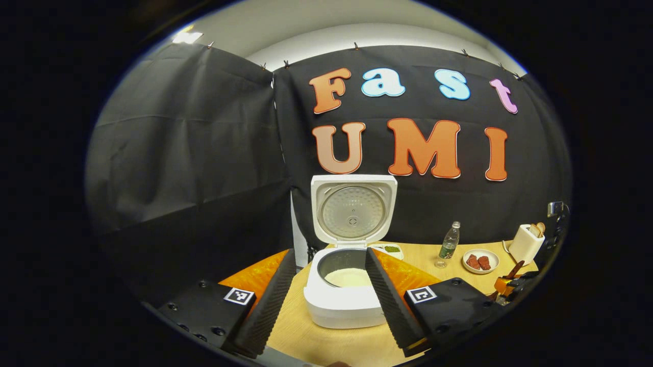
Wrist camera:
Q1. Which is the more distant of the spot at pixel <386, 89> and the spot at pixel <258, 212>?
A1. spot at pixel <258, 212>

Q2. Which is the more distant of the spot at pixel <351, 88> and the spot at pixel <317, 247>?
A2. spot at pixel <317, 247>

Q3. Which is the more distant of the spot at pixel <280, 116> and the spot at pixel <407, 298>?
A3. spot at pixel <280, 116>

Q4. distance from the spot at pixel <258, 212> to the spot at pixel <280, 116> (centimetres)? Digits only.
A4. 74.9

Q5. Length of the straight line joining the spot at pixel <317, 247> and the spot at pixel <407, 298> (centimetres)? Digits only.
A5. 124.8

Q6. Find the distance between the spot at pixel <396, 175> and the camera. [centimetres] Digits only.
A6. 72.2

